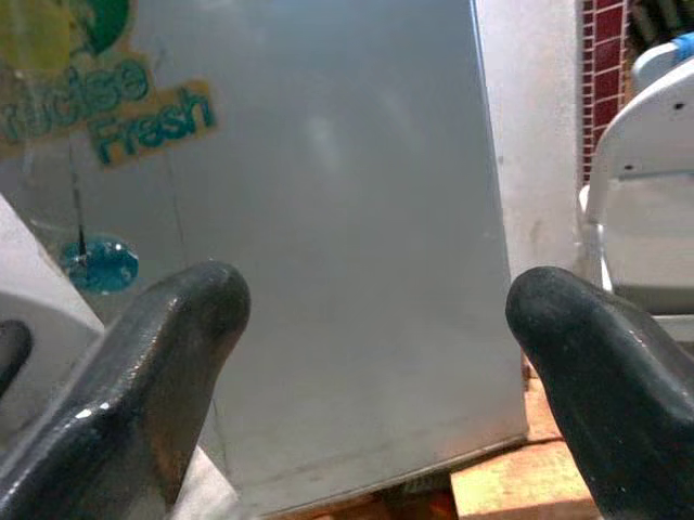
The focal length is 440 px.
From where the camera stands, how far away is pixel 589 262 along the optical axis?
631 millimetres

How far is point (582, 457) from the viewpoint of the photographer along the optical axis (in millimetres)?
77

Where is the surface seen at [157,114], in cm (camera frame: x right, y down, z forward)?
(-16.6, -12.5, 37.1)

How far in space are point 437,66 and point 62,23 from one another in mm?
304

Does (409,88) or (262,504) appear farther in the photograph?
(262,504)

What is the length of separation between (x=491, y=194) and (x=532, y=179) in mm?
502

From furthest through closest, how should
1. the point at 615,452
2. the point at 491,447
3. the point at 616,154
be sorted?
the point at 491,447 → the point at 616,154 → the point at 615,452

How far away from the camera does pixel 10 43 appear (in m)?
0.334

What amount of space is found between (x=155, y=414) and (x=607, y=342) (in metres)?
0.070

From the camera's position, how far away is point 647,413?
0.060 metres

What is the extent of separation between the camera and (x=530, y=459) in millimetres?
683

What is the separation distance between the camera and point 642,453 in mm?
62

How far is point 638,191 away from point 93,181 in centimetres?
60.0

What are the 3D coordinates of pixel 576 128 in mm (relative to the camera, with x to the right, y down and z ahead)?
(436, -259, 852)

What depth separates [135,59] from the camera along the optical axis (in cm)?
34.8

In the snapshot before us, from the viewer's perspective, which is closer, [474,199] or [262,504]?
[474,199]

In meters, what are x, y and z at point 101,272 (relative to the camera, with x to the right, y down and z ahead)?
(-0.250, 0.012, 0.434)

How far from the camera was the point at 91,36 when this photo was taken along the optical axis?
337mm

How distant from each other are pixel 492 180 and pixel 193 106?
29.6 cm

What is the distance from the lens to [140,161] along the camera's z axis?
1.275 feet

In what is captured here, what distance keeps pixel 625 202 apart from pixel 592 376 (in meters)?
0.577

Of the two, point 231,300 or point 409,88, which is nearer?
point 231,300

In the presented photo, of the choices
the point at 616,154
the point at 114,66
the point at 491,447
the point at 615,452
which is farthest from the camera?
the point at 491,447
